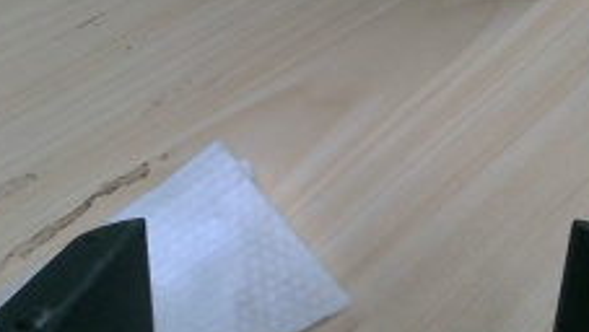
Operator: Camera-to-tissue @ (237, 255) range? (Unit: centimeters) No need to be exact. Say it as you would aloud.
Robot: Fifteen centimetres
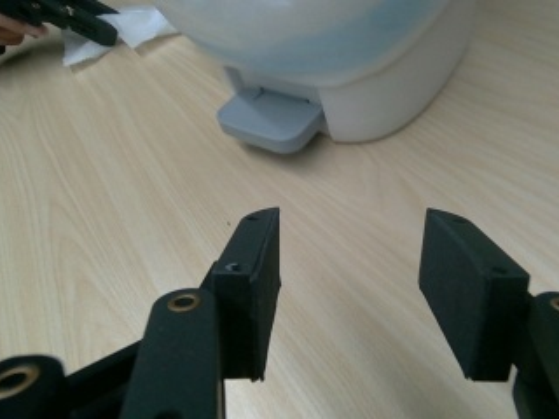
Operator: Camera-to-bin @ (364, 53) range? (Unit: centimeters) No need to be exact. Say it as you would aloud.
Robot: Eighteen centimetres
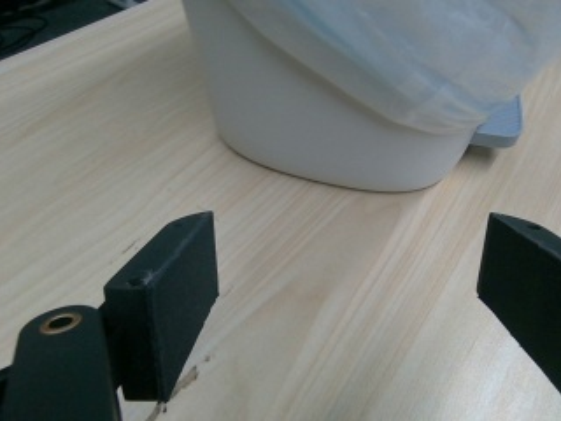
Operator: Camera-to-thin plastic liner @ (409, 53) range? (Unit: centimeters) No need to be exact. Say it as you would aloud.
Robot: Fifteen centimetres
